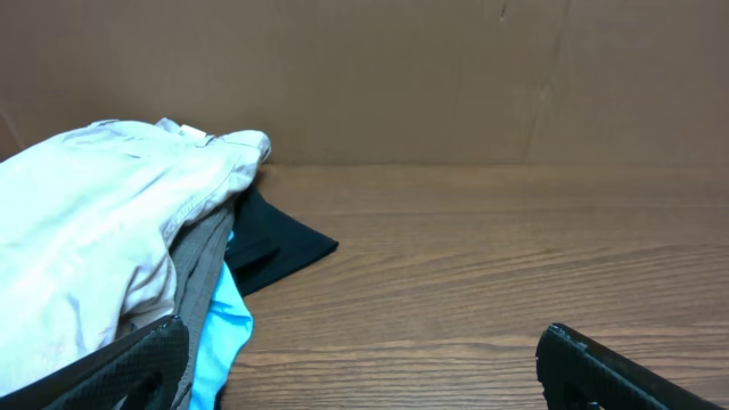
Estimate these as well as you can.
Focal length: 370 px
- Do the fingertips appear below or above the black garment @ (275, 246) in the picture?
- below
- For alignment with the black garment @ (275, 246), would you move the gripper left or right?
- left
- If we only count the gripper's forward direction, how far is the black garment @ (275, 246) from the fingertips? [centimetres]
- around 26.9 centimetres
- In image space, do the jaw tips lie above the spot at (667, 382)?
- yes
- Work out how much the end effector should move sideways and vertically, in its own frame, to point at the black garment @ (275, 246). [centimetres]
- left: 9.9 centimetres / down: 14.3 centimetres
